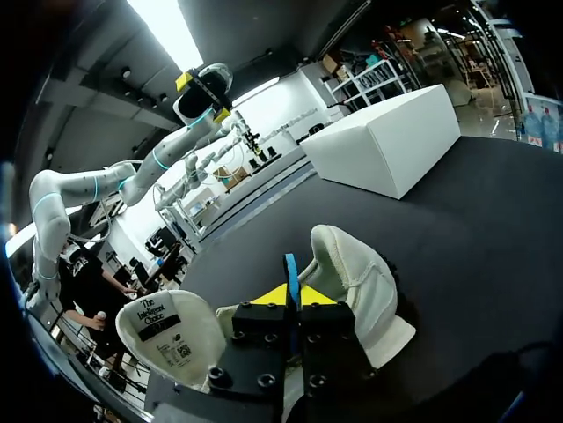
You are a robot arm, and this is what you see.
The z-distance from the camera to the insole at column 290, row 265 is 12 cm.
The direct distance between the insole at column 290, row 265 and the spot at column 194, row 235 works out to 209 cm.
The spot at column 321, row 80 and the spot at column 223, row 248 sit about 509 cm from each other.
The distance between the lens and the spot at column 227, row 168 is 416 cm.
From the camera's viewpoint, the farther of the spot at column 345, row 101 and the spot at column 194, row 235 is the spot at column 345, row 101.
Looking at the spot at column 223, row 248 and the spot at column 321, row 80, the camera sits closer to the spot at column 223, row 248.
